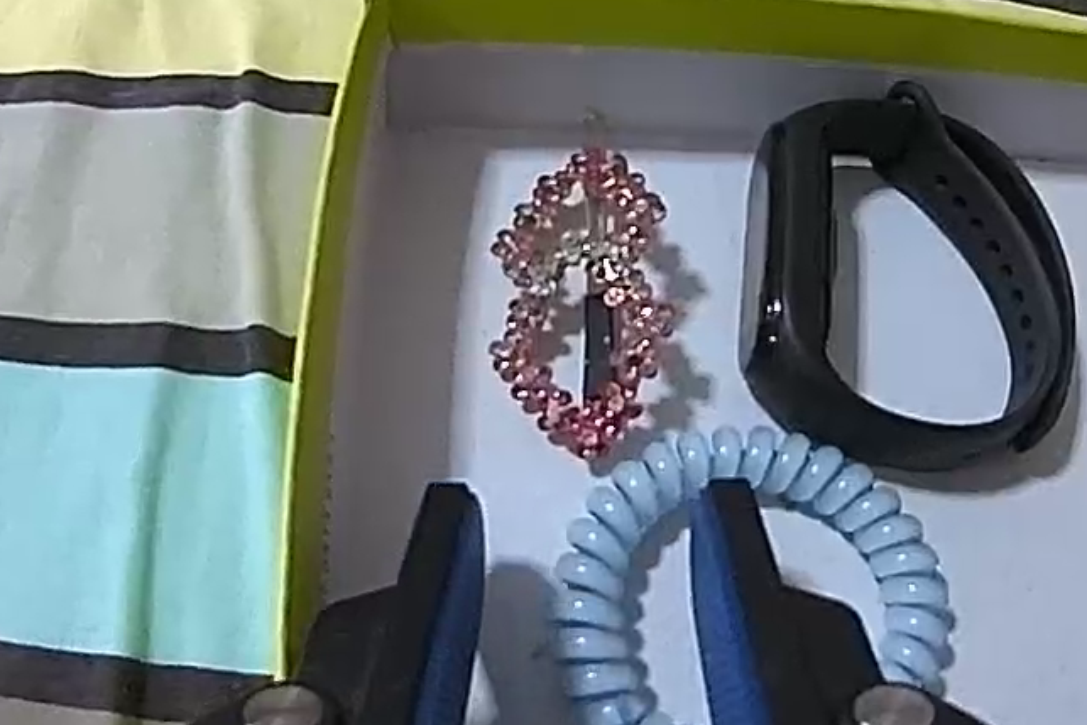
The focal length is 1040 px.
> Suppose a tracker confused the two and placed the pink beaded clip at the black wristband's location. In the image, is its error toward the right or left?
Right
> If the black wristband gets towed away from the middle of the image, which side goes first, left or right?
Right
